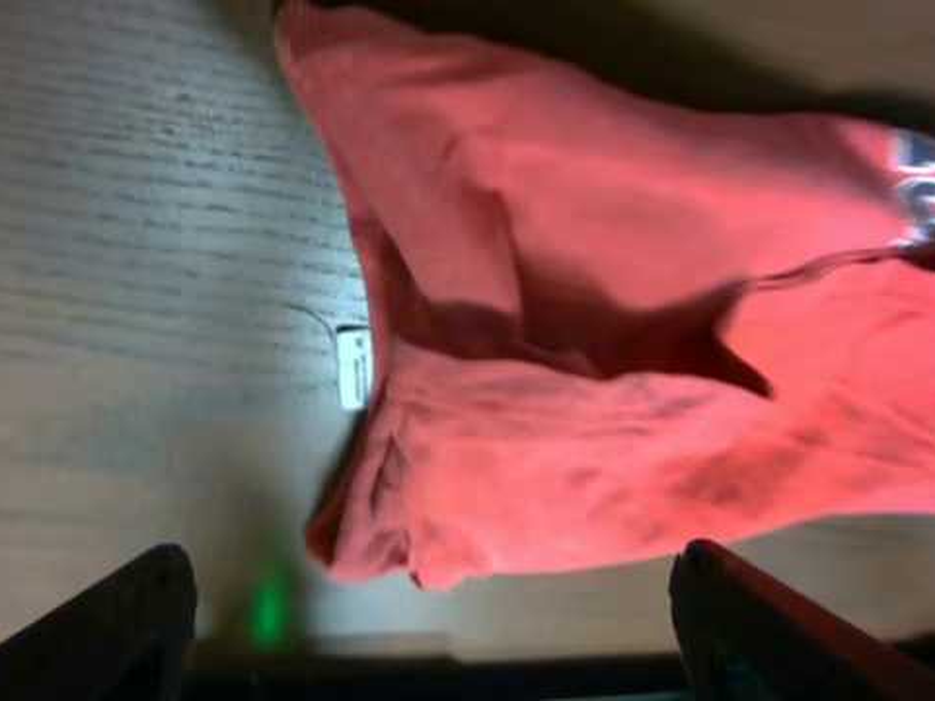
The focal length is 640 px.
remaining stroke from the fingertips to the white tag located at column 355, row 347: 10 centimetres
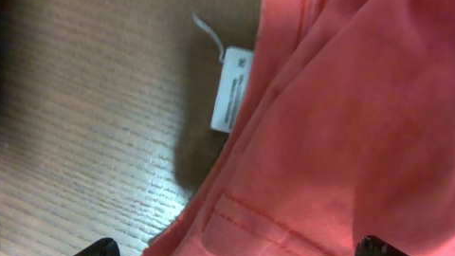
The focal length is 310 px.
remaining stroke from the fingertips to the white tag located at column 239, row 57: 5 centimetres
